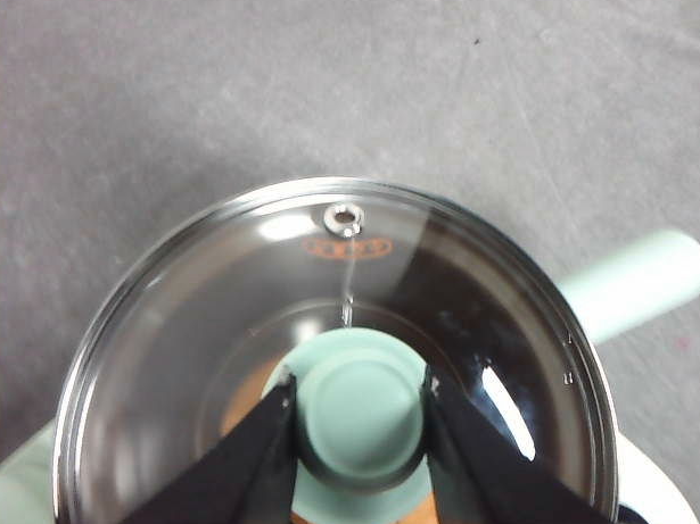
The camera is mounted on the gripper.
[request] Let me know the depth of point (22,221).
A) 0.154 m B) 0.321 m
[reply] B)
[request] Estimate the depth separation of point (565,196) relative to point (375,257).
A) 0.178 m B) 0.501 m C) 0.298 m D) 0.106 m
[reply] A)
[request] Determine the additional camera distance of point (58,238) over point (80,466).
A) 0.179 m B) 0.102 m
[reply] A)
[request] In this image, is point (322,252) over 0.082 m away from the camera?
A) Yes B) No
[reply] A)
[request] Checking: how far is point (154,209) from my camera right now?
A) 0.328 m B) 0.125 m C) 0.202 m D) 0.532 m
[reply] A)
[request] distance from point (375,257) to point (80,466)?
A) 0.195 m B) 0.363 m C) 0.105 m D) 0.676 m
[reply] C)
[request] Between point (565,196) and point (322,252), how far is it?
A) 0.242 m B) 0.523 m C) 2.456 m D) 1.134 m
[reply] A)
